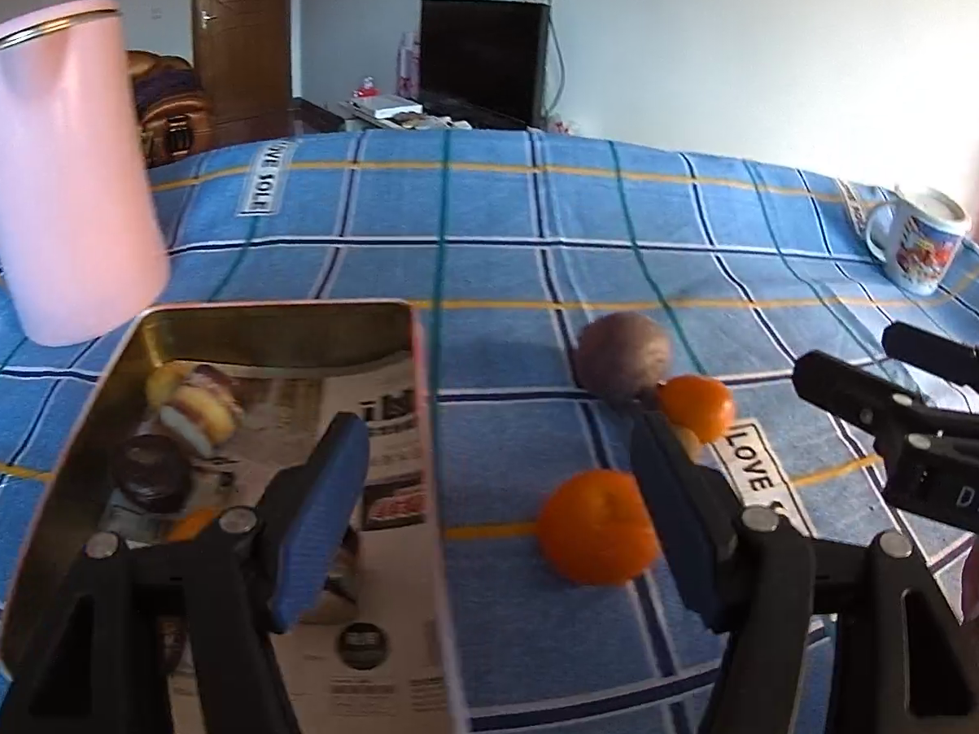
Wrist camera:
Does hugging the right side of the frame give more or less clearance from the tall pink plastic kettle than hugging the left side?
more
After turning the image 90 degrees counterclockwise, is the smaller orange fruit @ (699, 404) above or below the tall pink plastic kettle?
above
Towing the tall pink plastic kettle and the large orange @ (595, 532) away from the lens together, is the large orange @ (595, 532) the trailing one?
yes
